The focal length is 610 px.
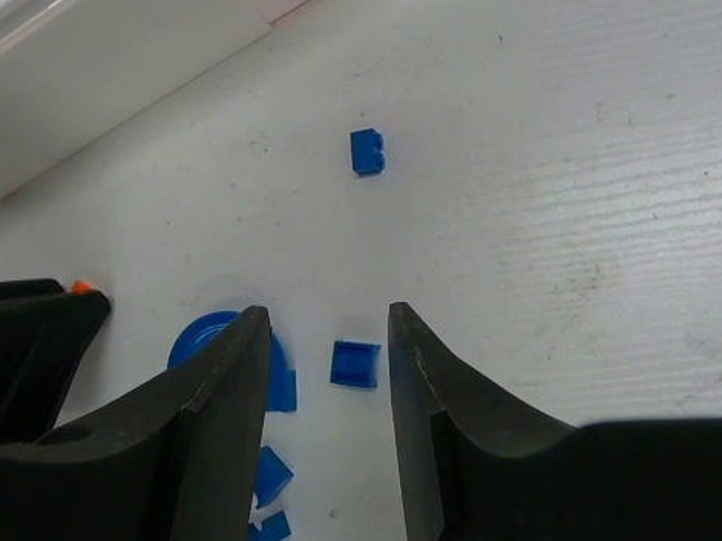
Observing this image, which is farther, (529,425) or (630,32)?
(630,32)

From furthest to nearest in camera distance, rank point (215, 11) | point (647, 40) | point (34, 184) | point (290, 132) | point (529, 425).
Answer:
point (34, 184) → point (290, 132) → point (215, 11) → point (647, 40) → point (529, 425)

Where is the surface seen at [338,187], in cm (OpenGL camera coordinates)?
(-0.9, 3.3, -24.3)

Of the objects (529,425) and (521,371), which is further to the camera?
(521,371)

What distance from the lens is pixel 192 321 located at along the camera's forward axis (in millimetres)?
259

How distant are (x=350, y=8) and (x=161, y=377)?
20.1 centimetres

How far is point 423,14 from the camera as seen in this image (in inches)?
9.40

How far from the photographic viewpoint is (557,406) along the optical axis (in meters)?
0.20

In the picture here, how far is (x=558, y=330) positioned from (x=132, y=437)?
166mm

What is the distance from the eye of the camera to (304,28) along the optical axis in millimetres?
257

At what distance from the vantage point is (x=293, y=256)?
0.808ft

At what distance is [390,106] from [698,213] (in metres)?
0.12

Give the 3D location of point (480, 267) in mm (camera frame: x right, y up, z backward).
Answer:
(43, 1, -220)

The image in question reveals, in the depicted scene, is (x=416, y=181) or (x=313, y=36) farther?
(x=313, y=36)

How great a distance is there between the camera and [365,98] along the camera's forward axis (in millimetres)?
243

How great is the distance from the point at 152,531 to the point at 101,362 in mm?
232

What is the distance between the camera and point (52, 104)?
0.25 m

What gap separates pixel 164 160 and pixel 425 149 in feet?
0.40

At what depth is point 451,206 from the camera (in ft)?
0.74

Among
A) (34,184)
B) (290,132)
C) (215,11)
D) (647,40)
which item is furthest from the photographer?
(34,184)

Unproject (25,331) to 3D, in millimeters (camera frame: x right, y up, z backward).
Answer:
(-128, -23, -229)

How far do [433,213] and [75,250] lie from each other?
174 millimetres

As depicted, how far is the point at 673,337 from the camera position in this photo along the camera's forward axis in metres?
0.20
